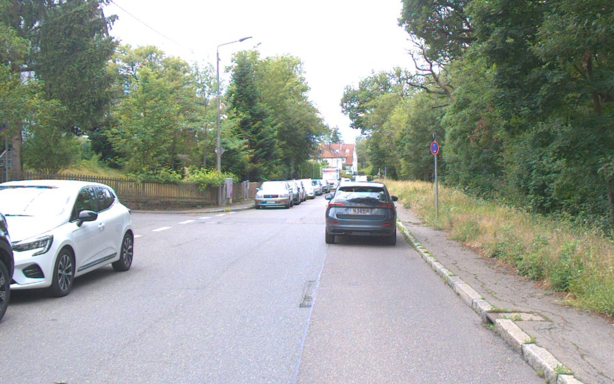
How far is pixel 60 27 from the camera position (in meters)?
26.5

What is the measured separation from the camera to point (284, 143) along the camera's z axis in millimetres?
65102

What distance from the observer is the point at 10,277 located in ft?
25.3

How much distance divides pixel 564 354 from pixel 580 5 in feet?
28.9

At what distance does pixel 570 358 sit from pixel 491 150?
121 feet

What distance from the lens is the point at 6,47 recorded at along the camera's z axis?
587 inches

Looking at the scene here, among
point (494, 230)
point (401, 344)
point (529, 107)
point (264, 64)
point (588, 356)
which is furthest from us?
point (264, 64)

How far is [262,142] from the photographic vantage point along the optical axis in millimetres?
51097

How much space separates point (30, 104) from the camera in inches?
628

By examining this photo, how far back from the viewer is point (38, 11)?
1093 inches

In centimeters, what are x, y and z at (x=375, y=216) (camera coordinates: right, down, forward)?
(155, 52, 1594)

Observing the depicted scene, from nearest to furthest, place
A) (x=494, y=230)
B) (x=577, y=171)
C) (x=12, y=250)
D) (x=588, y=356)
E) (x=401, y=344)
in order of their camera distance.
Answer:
1. (x=588, y=356)
2. (x=401, y=344)
3. (x=12, y=250)
4. (x=494, y=230)
5. (x=577, y=171)

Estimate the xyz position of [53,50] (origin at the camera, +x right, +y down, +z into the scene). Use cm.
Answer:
(-935, -499, 2675)

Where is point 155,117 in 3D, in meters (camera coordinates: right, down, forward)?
(-6.51, -3.07, 30.95)

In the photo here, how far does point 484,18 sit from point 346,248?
8.13m

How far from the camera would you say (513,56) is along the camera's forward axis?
19.3m

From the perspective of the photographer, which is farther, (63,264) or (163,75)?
(163,75)

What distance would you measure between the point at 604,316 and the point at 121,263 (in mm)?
7435

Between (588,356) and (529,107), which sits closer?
(588,356)

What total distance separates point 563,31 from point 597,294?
267 inches

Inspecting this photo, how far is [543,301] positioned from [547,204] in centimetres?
1844

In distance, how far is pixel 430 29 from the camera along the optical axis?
34.4 meters

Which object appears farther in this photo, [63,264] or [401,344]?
[63,264]
